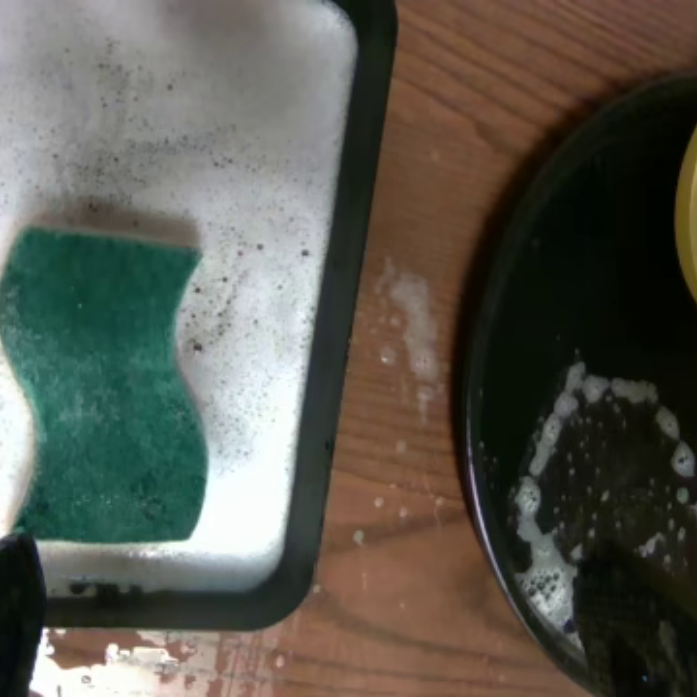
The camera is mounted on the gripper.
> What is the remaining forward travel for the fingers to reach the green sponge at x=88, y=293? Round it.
15 centimetres along the approach axis.
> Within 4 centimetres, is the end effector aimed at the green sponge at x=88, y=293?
no
